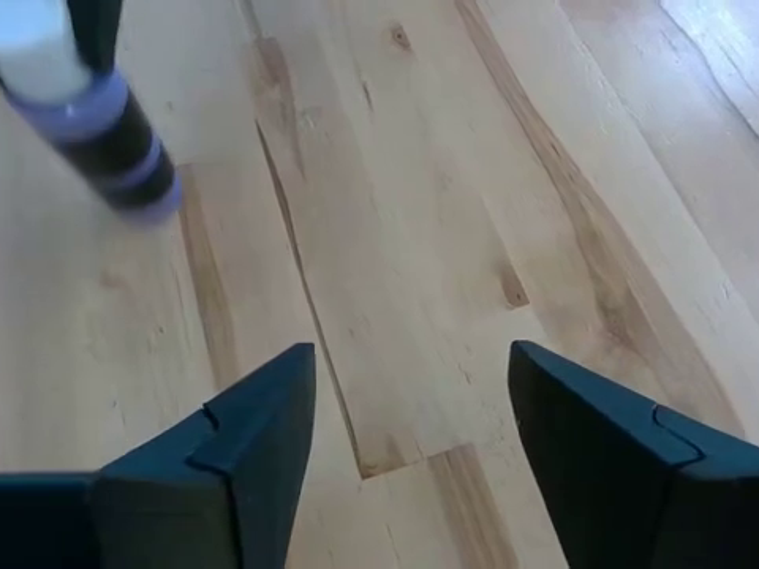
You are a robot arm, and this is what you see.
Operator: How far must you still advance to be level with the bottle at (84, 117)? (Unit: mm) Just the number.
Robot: 63
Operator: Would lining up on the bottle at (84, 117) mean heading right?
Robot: no
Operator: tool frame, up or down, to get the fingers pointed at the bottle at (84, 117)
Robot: up
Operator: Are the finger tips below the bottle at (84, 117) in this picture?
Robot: yes
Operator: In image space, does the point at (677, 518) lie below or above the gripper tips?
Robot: below
